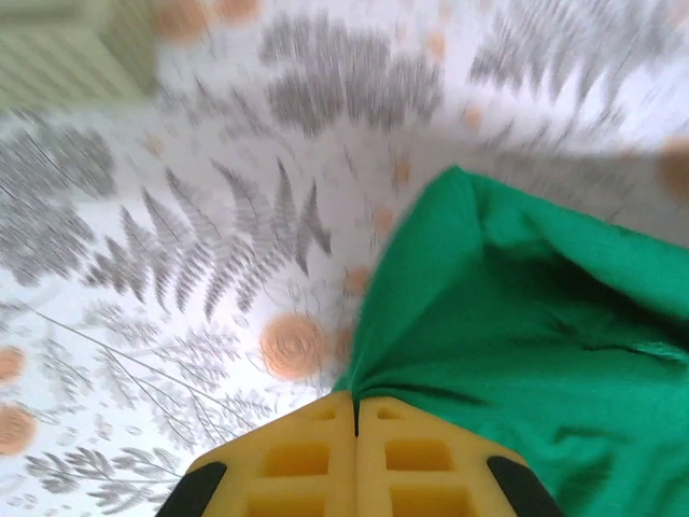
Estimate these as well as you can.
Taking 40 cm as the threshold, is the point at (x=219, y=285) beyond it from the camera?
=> No
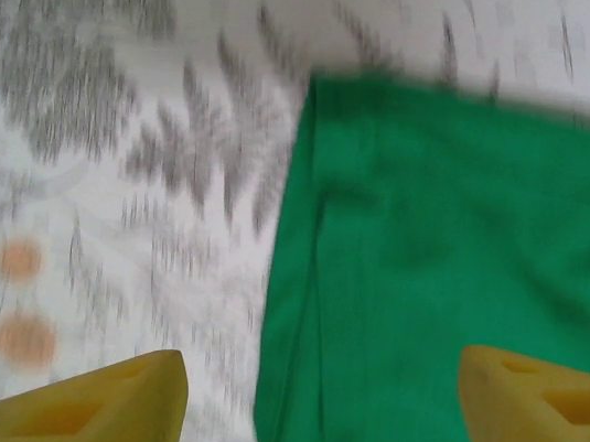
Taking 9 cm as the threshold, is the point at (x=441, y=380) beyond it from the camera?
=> Yes
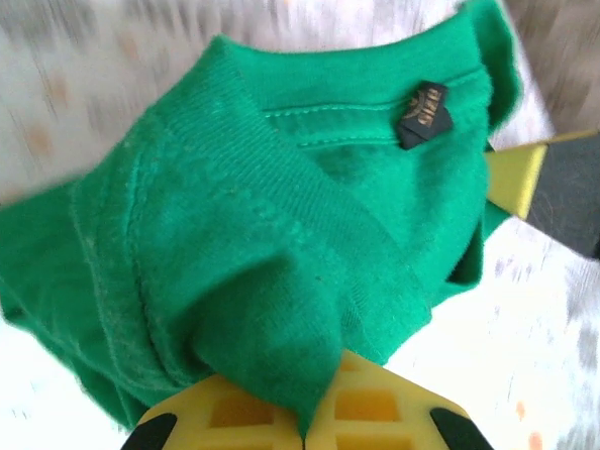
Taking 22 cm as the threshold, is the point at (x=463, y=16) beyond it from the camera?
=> No
